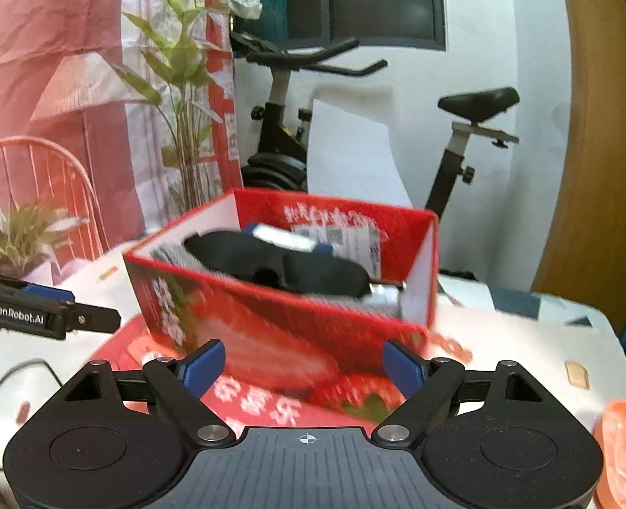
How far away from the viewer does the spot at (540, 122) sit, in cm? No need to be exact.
roughly 61 centimetres

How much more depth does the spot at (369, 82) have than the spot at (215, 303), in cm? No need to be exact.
roughly 77 centimetres

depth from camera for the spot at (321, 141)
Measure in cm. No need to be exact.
roughly 92 centimetres

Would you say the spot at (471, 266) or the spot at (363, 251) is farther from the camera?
the spot at (471, 266)

